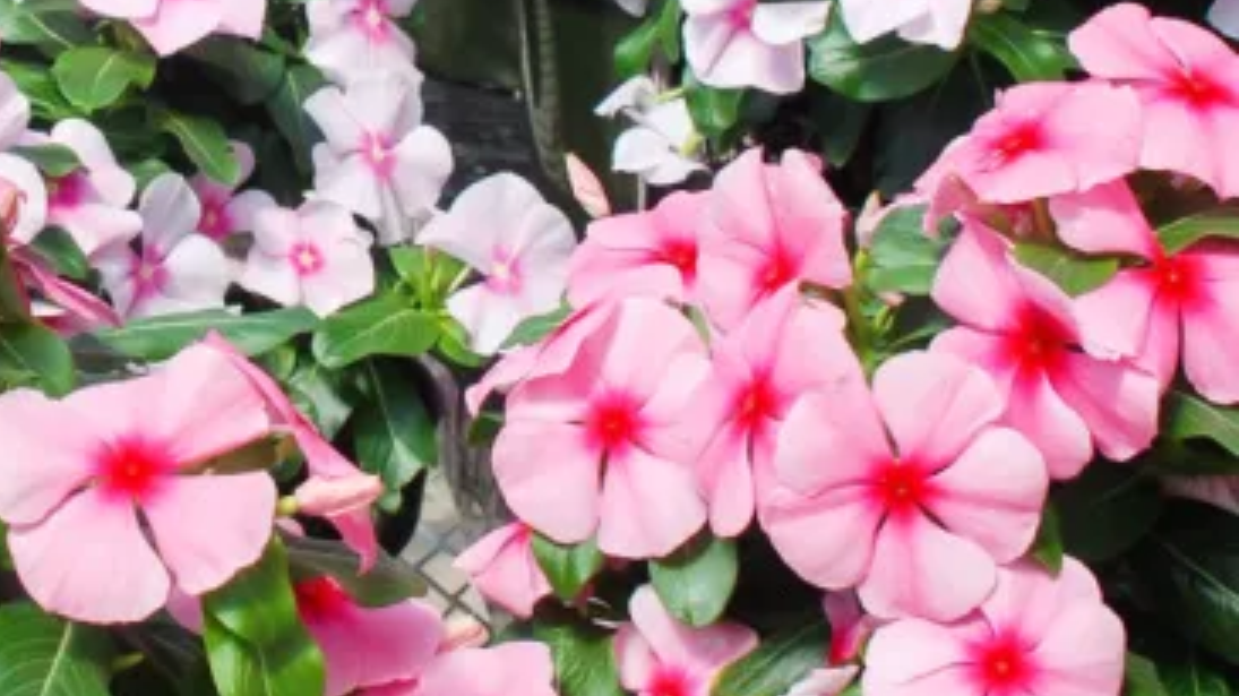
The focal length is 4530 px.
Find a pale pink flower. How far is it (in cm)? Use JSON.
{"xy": [127, 487], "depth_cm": 76.0}
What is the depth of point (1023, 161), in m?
0.808
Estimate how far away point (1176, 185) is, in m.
0.828
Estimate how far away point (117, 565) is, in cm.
75.3
